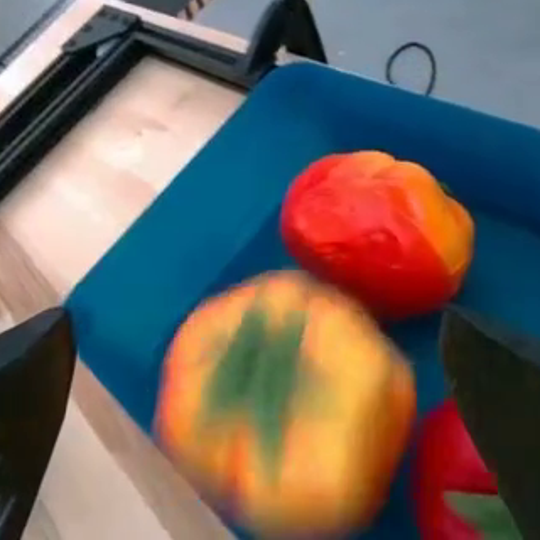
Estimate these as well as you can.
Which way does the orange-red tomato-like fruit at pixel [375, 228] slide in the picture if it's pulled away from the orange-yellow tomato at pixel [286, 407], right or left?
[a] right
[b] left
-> [a] right
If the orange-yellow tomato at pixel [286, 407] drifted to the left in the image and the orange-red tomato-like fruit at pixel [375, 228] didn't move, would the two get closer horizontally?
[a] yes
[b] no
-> [b] no
